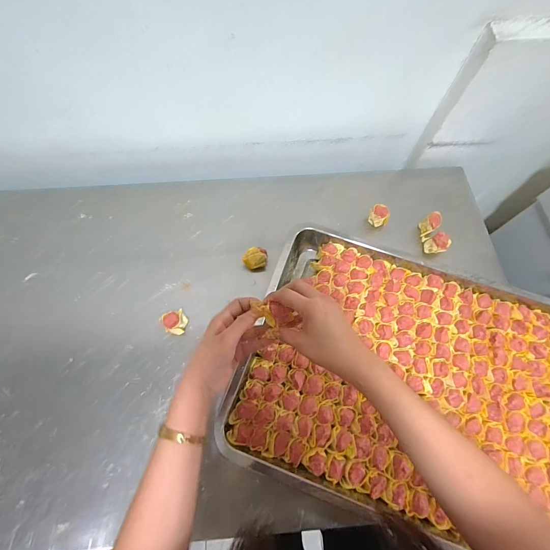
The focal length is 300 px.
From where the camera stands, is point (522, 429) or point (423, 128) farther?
point (423, 128)

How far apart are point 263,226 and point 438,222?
33.4 centimetres

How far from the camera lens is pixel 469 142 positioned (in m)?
0.617

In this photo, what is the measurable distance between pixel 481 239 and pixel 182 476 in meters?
0.635

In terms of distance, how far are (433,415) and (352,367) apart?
3.32 inches

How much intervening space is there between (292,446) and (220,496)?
26.8 centimetres

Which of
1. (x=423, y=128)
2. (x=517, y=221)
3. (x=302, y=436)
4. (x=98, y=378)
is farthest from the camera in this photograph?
(x=517, y=221)

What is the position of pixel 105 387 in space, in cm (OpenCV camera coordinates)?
(-27.1, 17.8, 48.0)

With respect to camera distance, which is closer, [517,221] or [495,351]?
[495,351]

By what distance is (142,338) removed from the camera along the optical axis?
511 mm

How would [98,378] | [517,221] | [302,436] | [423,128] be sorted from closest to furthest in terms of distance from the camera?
[302,436] → [98,378] → [423,128] → [517,221]

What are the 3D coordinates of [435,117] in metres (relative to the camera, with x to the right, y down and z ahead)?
(0.304, -0.300, 0.571)

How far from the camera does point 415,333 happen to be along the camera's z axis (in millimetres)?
496

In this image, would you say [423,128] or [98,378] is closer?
[98,378]

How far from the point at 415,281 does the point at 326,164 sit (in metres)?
0.311

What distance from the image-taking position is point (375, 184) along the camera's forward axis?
2.193ft

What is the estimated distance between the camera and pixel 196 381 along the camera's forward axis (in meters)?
0.332

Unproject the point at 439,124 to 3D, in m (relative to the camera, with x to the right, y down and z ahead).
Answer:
(0.316, -0.290, 0.577)

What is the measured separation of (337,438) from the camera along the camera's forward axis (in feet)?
1.436

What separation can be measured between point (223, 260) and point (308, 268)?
0.527ft

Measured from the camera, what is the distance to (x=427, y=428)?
29.3cm

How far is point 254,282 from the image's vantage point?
0.557 m

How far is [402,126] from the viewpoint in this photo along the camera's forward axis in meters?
0.598
